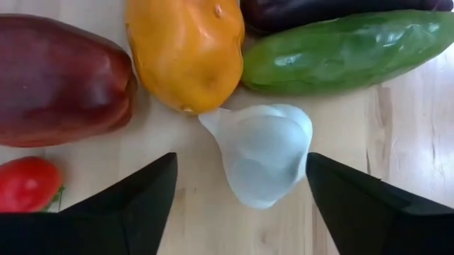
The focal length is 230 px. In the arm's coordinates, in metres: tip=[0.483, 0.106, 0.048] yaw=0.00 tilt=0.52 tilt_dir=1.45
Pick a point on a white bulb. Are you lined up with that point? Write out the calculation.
White bulb: at (262, 153)
Spot straight below the gripper: (247, 164)
Offset right in the picture ≈ 0.006 m
Offset up in the picture ≈ 0.006 m
Picture right, in the arm's axes = (cos(yaw), sin(yaw)) = (cos(0.00), sin(0.00)) = (1.000, 0.000)
Picture up, in the arm's axes = (-sin(yaw), cos(yaw)) = (0.000, 1.000)
Move = offset right × picture right + offset up × picture up = 0.006 × (1.000, 0.000) + 0.006 × (0.000, 1.000) = (0.006, 0.006) m
Target = tip + move = (0.483, 0.106) + (0.006, 0.006) = (0.489, 0.112) m
Distance to move = √(0.006² + 0.006²) = 0.008 m
Lined up (within 0.02 m)? 0.008 < 0.02, so yes
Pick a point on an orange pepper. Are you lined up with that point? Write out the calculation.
Orange pepper: at (186, 52)
Spot straight below the gripper: (247, 164)
Offset right in the picture ≈ -0.029 m
Offset up in the picture ≈ 0.050 m
Picture right, in the arm's axes = (cos(yaw), sin(yaw)) = (cos(0.00), sin(0.00)) = (1.000, 0.000)
Picture up, in the arm's axes = (-sin(yaw), cos(yaw)) = (0.000, 1.000)
Move = offset right × picture right + offset up × picture up = -0.029 × (1.000, 0.000) + 0.050 × (0.000, 1.000) = (-0.029, 0.050) m
Target = tip + move = (0.483, 0.106) + (-0.029, 0.050) = (0.454, 0.156) m
Distance to move = √((-0.029)² + 0.050²) = 0.058 m
Lined up (within 0.02 m)? 0.058 ≥ 0.02, so no
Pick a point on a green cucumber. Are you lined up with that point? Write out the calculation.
Green cucumber: at (340, 52)
Spot straight below the gripper: (247, 164)
Offset right in the picture ≈ 0.060 m
Offset up in the picture ≈ 0.067 m
Picture right, in the arm's axes = (cos(yaw), sin(yaw)) = (cos(0.00), sin(0.00)) = (1.000, 0.000)
Picture up, in the arm's axes = (-sin(yaw), cos(yaw)) = (0.000, 1.000)
Move = offset right × picture right + offset up × picture up = 0.060 × (1.000, 0.000) + 0.067 × (0.000, 1.000) = (0.060, 0.067) m
Target = tip + move = (0.483, 0.106) + (0.060, 0.067) = (0.543, 0.173) m
Distance to move = √(0.060² + 0.067²) = 0.090 m
Lined up (within 0.02 m)? 0.090 ≥ 0.02, so no
